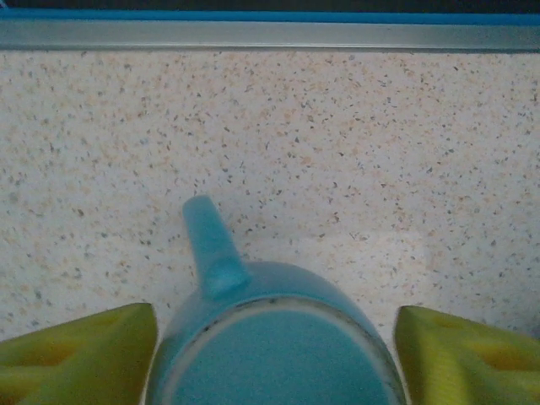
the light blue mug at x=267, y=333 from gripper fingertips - 0.025 m
